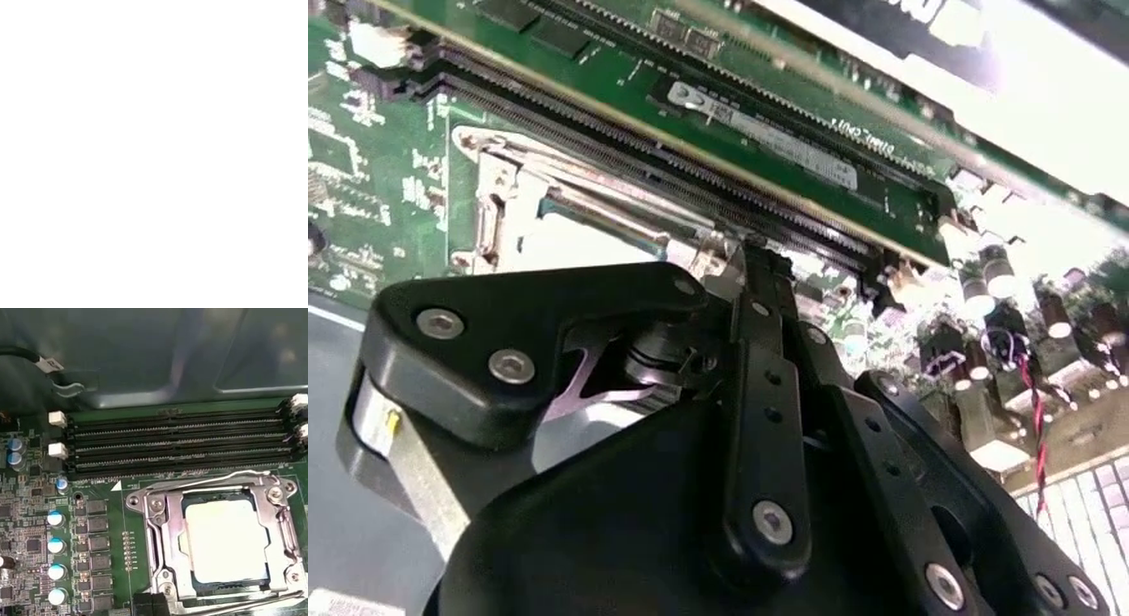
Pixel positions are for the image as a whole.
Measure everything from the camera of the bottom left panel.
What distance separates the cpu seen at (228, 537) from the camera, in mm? 175
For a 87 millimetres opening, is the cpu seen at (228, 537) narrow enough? Yes
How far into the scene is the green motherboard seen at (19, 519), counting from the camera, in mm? 184
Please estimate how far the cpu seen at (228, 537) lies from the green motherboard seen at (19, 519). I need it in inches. 4.6
